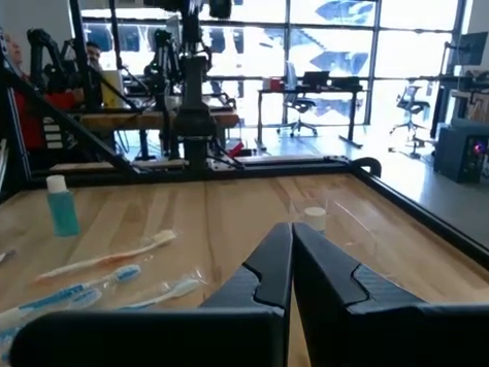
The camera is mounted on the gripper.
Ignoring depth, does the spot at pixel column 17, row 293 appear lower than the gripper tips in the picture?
Yes.
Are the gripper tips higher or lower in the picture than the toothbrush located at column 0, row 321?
The gripper tips are higher in the picture.
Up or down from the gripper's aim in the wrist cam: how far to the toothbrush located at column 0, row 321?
Looking through the wrist camera, the vertical separation between the gripper's forward line and the toothbrush located at column 0, row 321 is 18.4 cm down.
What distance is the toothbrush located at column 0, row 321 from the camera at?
The depth of the toothbrush located at column 0, row 321 is 32.2 cm.
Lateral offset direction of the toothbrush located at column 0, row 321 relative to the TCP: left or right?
Horizontally, the toothbrush located at column 0, row 321 is offset from the gripper to the left.
